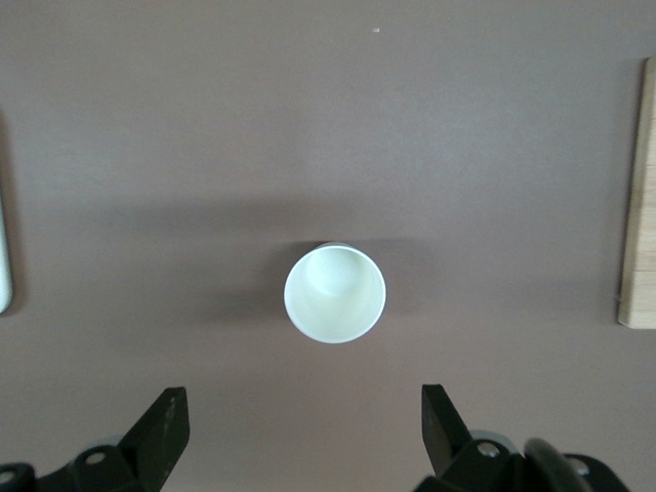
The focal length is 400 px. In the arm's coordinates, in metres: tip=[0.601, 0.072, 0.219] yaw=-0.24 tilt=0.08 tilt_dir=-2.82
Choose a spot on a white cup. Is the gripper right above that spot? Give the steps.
White cup: at (335, 284)
Going straight down, the gripper lands at: (332, 275)
Gap right in the image ≈ 0.003 m
Gap up in the image ≈ -0.009 m
Image right, in the arm's axes = (cos(yaw), sin(yaw)) = (cos(-0.24), sin(-0.24)) = (0.971, -0.238)
Image up, in the arm's axes = (-sin(yaw), cos(yaw)) = (0.238, 0.971)
Move = gap right × image right + gap up × image up = 0.003 × (0.971, -0.238) + (-0.009) × (0.238, 0.971) = (0.001, -0.009) m
New position = tip + move = (0.601, 0.072) + (0.001, -0.009) = (0.602, 0.063) m
Distance to move = √(0.001² + (-0.009)²) = 0.009 m
Lined up (within 0.02 m)? 0.009 < 0.02, so yes
